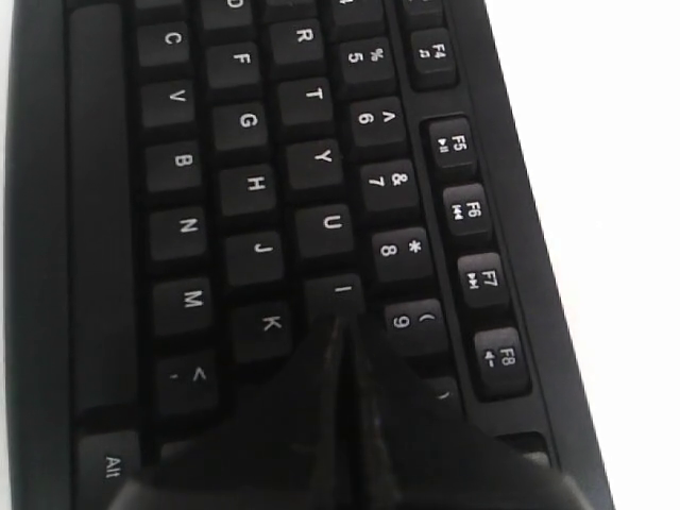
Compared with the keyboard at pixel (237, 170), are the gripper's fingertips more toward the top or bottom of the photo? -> Bottom.
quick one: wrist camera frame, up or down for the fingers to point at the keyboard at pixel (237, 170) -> Up.
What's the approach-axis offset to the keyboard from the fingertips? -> 3.8 cm.
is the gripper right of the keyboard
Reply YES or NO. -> YES.
